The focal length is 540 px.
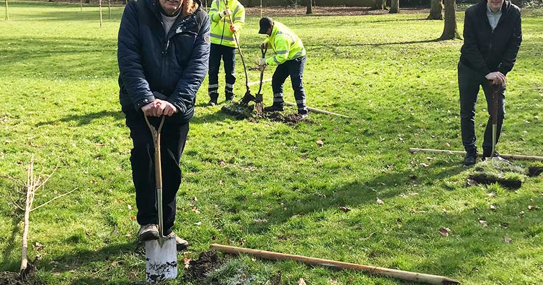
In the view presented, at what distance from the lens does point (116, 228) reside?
5.32 meters

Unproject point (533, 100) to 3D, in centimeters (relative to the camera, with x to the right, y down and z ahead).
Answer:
(519, -83, 1056)

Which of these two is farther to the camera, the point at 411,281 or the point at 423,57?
the point at 423,57

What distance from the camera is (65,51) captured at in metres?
17.5

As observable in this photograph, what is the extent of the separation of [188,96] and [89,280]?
1.66 meters

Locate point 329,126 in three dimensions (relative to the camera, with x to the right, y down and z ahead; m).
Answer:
(0.98, -0.27, 9.10)

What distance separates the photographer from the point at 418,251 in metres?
4.83

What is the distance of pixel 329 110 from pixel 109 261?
20.3ft

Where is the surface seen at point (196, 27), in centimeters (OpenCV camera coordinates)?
(-60, -92, 435)

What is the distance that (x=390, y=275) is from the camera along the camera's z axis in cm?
437

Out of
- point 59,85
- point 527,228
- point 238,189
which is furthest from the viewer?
point 59,85

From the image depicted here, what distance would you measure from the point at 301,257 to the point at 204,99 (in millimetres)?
6530

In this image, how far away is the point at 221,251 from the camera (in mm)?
4793

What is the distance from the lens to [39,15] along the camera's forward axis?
1352 inches

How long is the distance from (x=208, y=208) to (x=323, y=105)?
5.16m

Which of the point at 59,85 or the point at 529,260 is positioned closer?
the point at 529,260

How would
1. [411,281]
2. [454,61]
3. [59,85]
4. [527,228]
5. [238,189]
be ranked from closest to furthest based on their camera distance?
1. [411,281]
2. [527,228]
3. [238,189]
4. [59,85]
5. [454,61]

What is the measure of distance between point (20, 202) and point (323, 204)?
10.4 feet

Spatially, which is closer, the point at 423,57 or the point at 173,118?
the point at 173,118

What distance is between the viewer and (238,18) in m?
9.94

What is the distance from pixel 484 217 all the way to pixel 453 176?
1.21m

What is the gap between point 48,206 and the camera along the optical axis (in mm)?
5759

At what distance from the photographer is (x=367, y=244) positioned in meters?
4.99
